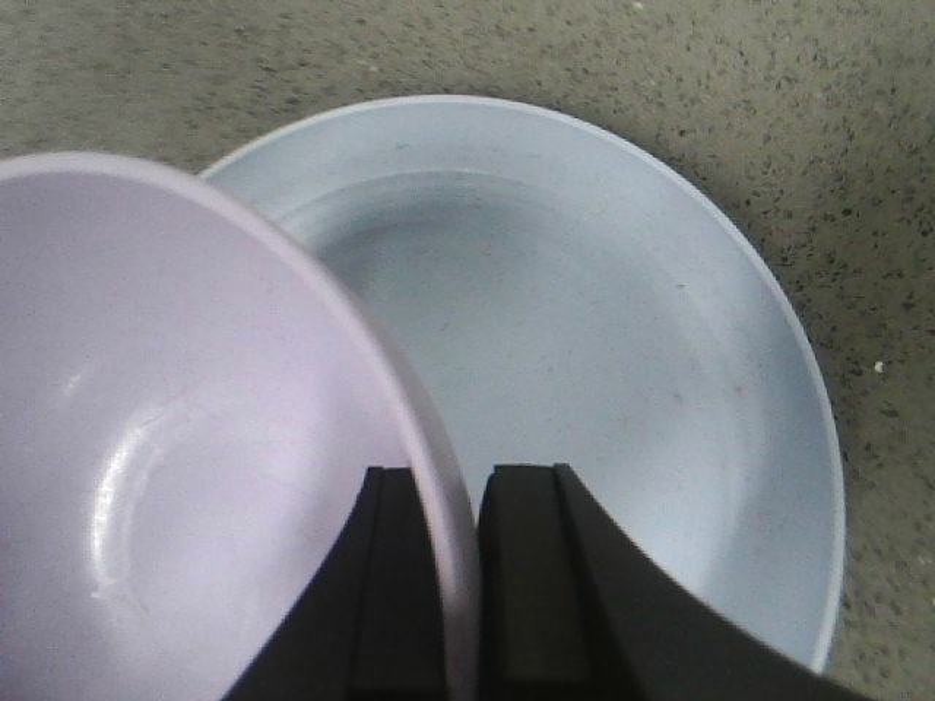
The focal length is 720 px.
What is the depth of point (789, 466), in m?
0.190
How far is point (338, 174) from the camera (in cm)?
23.0
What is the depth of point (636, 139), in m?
0.243
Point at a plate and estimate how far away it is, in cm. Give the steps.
Pixel: (586, 317)
Edges: (387, 100), (829, 640)
Apparent size = sqrt((829 - 387)^2 + (640 - 100)^2) = 698 px
Actual size: about 18.9 cm
Distance from the camera = focal length * actual size / apparent size = 720 * 18.9 / 698 = 19.5 cm
